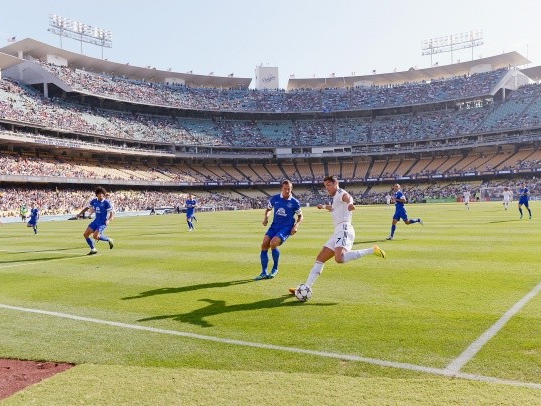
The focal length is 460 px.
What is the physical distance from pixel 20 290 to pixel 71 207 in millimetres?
50468

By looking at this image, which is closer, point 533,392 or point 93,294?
point 533,392

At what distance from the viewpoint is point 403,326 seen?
6.82 m

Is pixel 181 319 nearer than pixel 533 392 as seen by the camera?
No

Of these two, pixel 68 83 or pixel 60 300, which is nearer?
pixel 60 300

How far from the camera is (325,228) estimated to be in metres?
25.7

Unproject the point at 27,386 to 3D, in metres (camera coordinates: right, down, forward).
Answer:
(-2.77, 2.09, 5.25)

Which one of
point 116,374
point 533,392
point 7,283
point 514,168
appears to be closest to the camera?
point 533,392

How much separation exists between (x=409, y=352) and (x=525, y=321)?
2.31 meters

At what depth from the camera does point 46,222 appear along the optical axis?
44.9 metres

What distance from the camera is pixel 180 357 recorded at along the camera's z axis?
233 inches

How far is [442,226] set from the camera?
23.8 metres

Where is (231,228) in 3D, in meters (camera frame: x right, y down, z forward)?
(-2.36, 1.55, 27.89)

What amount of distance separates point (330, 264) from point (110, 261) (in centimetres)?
723

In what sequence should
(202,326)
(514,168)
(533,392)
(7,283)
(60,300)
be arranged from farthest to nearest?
(514,168)
(7,283)
(60,300)
(202,326)
(533,392)

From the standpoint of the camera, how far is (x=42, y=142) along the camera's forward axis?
6284 cm

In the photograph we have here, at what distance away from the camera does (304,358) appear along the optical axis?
18.6 feet

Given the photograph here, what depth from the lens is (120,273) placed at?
41.5 feet

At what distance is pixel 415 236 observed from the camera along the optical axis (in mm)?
19428

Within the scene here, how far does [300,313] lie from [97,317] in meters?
3.57

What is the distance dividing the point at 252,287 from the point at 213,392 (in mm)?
5403

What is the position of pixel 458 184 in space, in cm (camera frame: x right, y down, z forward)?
(3252, -319, 7978)

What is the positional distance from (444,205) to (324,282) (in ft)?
158
